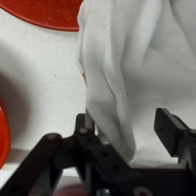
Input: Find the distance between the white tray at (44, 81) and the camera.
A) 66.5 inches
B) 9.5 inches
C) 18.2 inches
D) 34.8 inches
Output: B
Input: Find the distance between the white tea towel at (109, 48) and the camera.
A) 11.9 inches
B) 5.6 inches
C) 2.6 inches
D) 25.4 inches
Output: B
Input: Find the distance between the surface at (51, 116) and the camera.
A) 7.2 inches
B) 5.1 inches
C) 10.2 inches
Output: C
